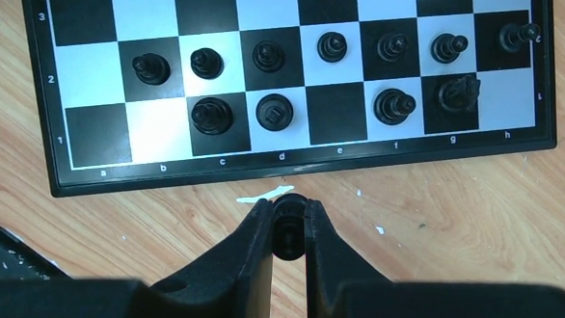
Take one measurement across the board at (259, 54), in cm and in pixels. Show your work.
True span: about 27.5 cm
Edges: (33, 62), (552, 44)
Span in the image = sqrt((552 - 33)^2 + (62 - 44)^2) = 519 px
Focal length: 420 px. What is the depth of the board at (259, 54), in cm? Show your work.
Distance = focal length * true span / span in the image = 420 * 27.5 / 519 = 22.3 cm
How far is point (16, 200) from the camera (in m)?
0.23
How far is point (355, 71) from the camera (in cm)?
22.0
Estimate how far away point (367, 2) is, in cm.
21.7
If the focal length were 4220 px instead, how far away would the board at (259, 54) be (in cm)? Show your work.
Distance = focal length * true span / span in the image = 4220 * 27.5 / 519 = 223.6 cm
